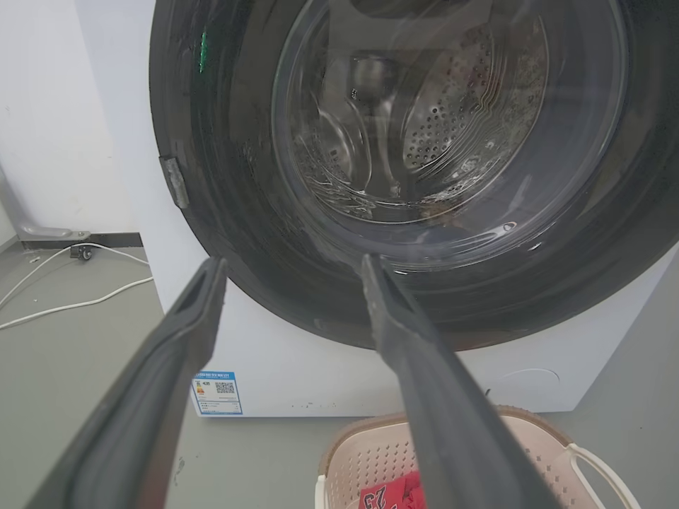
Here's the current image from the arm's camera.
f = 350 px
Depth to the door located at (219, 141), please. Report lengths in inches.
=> The camera is 11.5 inches from the door located at (219, 141).
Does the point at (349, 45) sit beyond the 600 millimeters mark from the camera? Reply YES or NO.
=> NO.
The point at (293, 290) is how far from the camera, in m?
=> 0.374 meters.
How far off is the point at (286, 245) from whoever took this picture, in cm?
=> Close to 35.7 centimeters.
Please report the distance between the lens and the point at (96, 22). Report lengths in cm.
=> That's 25.0 centimeters.
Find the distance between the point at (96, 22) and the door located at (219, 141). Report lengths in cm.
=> I'd say 13.4 centimeters.
